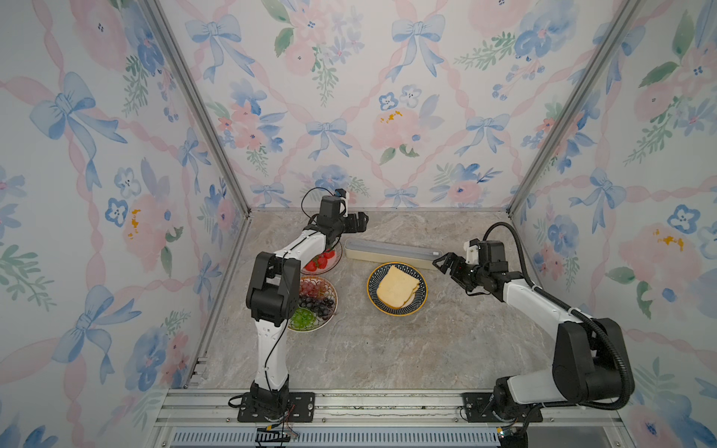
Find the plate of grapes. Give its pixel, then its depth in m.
(320, 299), 0.929 m
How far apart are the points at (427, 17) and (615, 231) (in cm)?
77.7
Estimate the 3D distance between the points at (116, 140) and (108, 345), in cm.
43.7
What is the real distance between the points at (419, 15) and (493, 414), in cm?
108.2
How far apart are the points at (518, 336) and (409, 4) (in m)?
1.00
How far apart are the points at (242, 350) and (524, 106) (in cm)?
120.0
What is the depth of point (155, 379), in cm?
73.6
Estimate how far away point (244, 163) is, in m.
1.09
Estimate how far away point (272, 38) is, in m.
0.78
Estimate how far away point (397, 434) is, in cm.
72.5
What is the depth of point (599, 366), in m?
0.46
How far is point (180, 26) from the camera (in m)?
0.75
